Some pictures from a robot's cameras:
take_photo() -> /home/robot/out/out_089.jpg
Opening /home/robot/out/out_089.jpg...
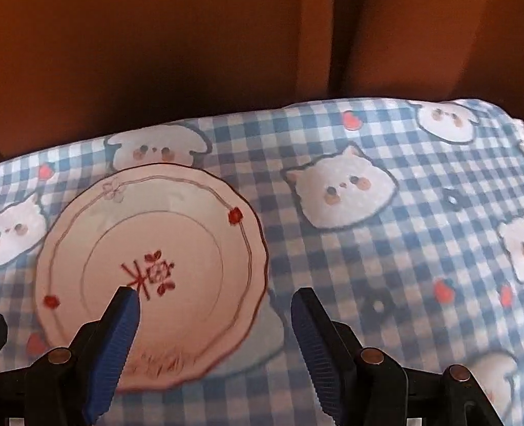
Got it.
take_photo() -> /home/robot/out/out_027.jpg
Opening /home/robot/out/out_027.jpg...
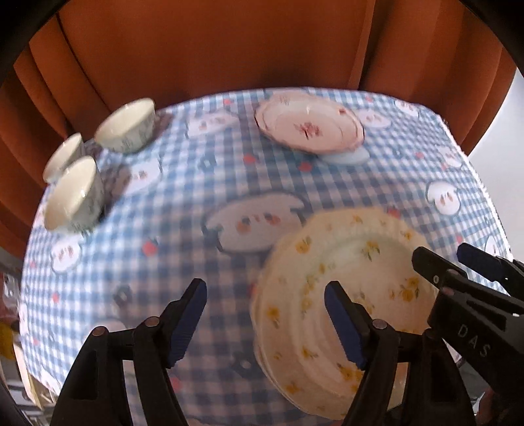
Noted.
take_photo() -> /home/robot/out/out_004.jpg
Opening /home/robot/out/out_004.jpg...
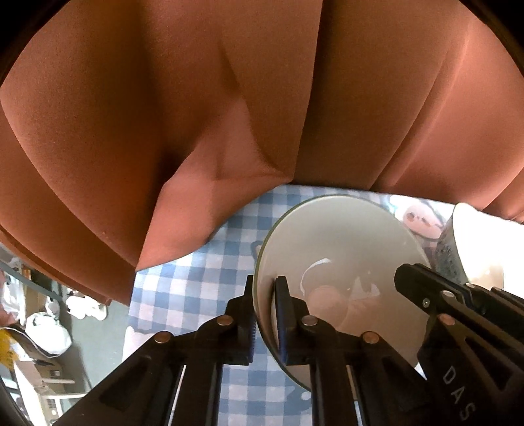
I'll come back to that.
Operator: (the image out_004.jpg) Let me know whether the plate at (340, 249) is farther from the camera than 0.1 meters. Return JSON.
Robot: {"estimate": true}
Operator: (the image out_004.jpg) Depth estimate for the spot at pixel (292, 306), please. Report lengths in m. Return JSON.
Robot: {"estimate_m": 0.086}
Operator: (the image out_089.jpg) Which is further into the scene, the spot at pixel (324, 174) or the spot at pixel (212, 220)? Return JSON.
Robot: {"estimate": "spot at pixel (324, 174)"}
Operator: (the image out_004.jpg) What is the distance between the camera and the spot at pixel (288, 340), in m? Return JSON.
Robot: {"estimate_m": 0.066}
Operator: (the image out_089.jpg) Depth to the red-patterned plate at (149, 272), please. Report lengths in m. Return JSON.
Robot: {"estimate_m": 0.229}
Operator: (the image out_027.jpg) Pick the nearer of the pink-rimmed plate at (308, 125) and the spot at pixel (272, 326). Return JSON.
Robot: {"estimate": "spot at pixel (272, 326)"}
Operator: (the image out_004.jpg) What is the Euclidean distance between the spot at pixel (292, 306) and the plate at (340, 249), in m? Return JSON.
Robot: {"estimate_m": 0.077}
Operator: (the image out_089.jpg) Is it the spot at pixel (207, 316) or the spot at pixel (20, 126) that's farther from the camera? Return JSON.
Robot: {"estimate": "spot at pixel (20, 126)"}
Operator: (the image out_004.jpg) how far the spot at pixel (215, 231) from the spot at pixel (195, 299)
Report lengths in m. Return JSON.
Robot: {"estimate_m": 0.069}
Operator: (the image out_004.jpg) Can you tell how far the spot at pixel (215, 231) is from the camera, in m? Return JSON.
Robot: {"estimate_m": 0.194}
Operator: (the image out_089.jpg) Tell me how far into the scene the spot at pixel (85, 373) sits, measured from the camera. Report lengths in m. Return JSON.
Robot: {"estimate_m": 0.063}
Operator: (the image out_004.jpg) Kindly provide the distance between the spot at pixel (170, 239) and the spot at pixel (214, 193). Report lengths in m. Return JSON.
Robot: {"estimate_m": 0.062}
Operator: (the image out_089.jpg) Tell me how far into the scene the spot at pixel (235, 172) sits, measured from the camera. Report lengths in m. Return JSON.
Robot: {"estimate_m": 0.292}
